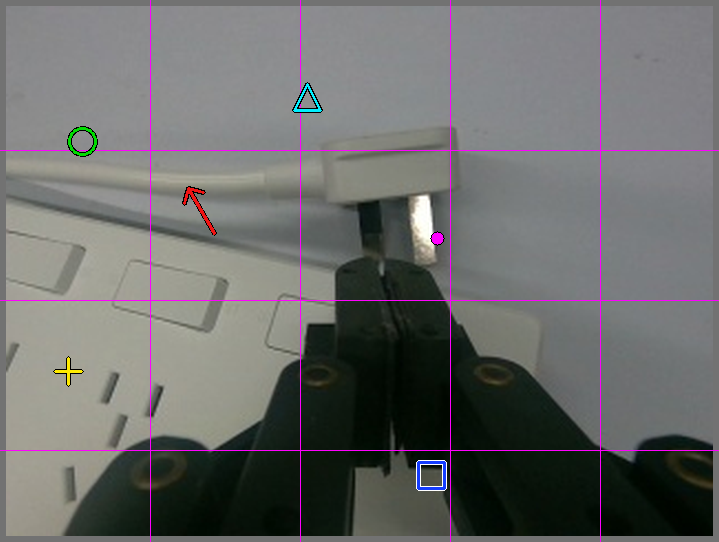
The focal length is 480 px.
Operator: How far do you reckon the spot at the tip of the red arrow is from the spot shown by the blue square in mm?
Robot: 101 millimetres.
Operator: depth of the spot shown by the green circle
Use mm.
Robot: 174 millimetres.
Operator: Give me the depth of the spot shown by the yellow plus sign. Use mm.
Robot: 119 millimetres.
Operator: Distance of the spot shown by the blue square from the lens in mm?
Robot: 97 millimetres.
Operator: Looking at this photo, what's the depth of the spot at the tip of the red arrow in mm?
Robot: 138 millimetres.
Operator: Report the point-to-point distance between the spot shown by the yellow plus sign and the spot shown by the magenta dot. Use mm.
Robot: 109 millimetres.
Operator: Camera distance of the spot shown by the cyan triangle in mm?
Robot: 171 millimetres.
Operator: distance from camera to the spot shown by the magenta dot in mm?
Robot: 149 millimetres.
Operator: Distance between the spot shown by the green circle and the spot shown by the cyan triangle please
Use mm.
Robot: 87 millimetres.
